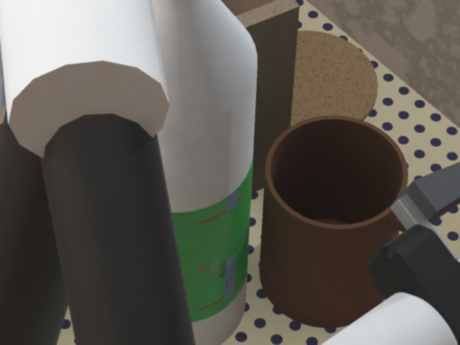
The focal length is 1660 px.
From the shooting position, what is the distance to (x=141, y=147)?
0.629 metres

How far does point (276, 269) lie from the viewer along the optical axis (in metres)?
1.029

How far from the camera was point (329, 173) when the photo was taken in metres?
1.060

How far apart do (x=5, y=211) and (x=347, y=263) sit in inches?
13.70

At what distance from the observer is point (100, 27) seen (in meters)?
0.607

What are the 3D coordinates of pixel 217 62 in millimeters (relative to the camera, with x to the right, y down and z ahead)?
(-6, -56, 847)

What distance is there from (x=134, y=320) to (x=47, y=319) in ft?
0.411

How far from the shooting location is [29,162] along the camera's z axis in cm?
66.1

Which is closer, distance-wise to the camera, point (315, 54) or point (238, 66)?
point (238, 66)

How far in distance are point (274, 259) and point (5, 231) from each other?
0.348 m

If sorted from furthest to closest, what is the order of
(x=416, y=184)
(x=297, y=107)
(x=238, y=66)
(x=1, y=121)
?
(x=297, y=107) > (x=1, y=121) > (x=238, y=66) > (x=416, y=184)

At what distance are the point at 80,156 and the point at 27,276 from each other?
11.0 centimetres

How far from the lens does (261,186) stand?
111.5 centimetres

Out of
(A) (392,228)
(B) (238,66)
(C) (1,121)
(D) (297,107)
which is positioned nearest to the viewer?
(B) (238,66)

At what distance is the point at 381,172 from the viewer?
1034 mm

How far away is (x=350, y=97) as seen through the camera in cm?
116.3

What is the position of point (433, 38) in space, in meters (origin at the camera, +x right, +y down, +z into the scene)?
(0.170, -0.112, 1.392)

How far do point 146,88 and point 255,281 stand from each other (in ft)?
1.554

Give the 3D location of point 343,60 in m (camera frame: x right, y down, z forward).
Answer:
(0.081, -0.080, 1.184)

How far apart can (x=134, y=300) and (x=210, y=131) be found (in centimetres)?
24.5

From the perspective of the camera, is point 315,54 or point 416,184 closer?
point 416,184

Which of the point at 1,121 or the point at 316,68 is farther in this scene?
the point at 316,68

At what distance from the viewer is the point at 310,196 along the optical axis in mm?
1077
